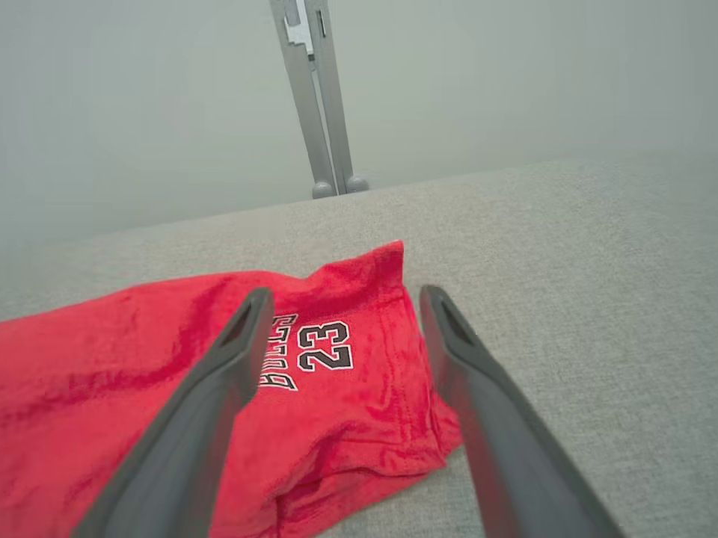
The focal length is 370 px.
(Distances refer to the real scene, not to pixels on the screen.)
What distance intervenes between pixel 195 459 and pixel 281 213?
0.346m

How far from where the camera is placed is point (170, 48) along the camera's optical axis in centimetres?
53.5

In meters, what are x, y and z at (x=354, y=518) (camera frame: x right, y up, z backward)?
(-0.002, -0.115, -0.168)

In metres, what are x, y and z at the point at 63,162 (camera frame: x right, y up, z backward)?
(-0.545, 0.198, -0.630)

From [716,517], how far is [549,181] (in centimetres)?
28.7

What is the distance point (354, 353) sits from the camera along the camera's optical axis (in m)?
0.219

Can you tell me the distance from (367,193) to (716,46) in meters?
0.638

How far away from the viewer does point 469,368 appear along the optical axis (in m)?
0.081

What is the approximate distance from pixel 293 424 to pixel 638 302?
0.223m

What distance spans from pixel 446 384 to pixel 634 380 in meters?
0.174

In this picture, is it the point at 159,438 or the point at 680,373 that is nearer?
the point at 159,438

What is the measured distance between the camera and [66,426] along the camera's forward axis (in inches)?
6.66

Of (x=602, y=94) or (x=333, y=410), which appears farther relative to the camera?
(x=602, y=94)

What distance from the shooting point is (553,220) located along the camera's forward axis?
0.315 m

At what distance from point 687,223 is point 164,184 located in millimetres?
744

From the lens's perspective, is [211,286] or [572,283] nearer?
[211,286]

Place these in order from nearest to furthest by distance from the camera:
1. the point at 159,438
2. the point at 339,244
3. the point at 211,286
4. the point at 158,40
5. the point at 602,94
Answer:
the point at 159,438
the point at 211,286
the point at 339,244
the point at 158,40
the point at 602,94

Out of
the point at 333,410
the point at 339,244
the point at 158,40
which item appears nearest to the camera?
the point at 333,410

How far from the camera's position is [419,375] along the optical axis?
19.0cm

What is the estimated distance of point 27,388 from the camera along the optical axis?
0.552 feet

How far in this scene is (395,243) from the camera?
230 mm

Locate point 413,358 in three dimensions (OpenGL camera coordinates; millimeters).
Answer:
(29, -48, -199)

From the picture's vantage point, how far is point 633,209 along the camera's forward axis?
314mm
